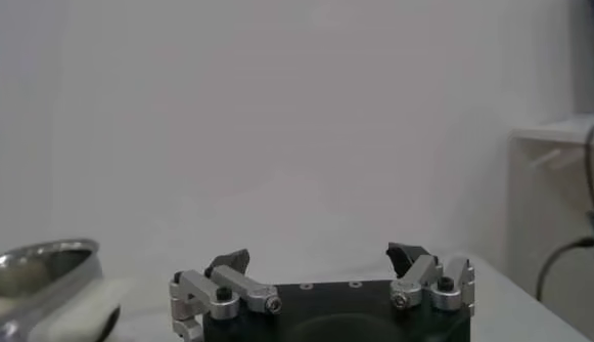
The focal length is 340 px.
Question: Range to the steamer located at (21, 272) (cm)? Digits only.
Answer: 41.7

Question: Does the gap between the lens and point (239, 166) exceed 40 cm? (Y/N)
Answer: Y.

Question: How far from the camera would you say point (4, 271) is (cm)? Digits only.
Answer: 41.6

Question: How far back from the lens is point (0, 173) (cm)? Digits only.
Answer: 60.5

